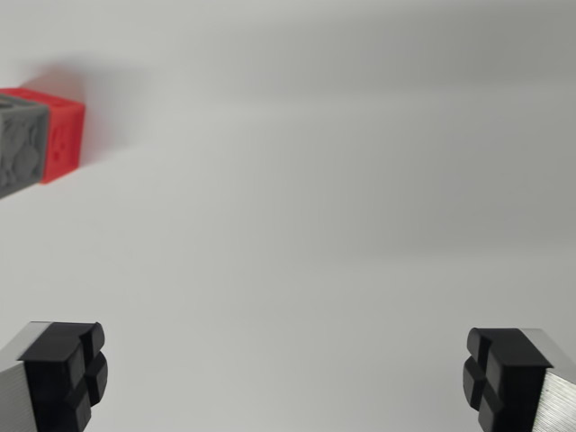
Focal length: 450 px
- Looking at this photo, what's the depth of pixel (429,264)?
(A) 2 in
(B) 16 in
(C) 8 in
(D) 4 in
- (B) 16 in
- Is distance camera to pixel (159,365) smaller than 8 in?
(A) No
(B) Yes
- (A) No
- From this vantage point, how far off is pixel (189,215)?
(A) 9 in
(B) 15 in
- (B) 15 in
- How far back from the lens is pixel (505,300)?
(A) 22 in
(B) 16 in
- (B) 16 in
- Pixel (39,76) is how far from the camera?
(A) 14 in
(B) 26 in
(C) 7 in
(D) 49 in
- (A) 14 in
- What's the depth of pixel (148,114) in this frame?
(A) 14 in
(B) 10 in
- (A) 14 in
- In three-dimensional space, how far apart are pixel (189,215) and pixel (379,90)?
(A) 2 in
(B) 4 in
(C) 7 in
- (C) 7 in
